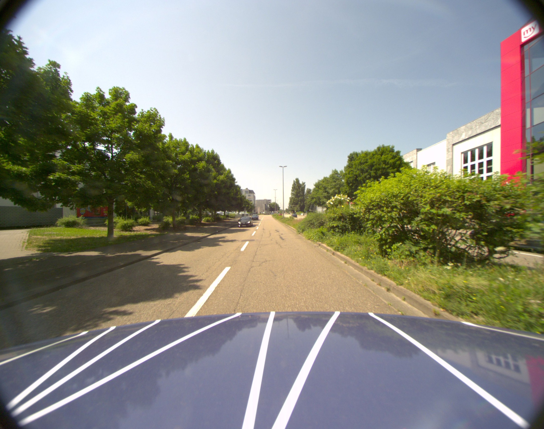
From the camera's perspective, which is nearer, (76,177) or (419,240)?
(419,240)

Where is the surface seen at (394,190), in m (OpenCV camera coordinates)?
(3.04, -0.65, 4.76)

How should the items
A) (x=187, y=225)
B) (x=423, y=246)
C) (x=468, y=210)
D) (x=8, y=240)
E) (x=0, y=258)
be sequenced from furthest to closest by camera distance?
1. (x=187, y=225)
2. (x=8, y=240)
3. (x=0, y=258)
4. (x=423, y=246)
5. (x=468, y=210)

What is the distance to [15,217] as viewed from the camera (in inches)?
535

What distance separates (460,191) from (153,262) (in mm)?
9653

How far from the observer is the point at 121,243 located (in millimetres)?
10433

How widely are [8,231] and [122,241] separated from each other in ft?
28.0

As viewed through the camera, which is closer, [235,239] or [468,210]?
[468,210]

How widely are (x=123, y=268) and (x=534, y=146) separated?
29353 mm

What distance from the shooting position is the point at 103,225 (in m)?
18.9

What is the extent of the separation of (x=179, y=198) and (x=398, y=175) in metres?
28.0

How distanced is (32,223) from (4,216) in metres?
1.53

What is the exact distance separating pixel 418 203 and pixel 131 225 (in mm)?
18592

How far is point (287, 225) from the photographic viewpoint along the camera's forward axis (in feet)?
79.8

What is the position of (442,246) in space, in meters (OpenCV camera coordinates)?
(3.55, 0.63, 4.00)

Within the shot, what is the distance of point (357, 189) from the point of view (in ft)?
103

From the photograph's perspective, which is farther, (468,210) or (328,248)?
(328,248)

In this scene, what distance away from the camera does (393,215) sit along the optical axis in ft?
16.1

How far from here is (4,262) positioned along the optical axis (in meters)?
6.55

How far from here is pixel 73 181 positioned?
25.3 ft

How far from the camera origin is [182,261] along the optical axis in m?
7.38

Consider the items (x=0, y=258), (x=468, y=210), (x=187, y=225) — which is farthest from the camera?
(x=187, y=225)

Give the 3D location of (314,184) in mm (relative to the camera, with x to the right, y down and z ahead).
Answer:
(16993, -13099, 77649)
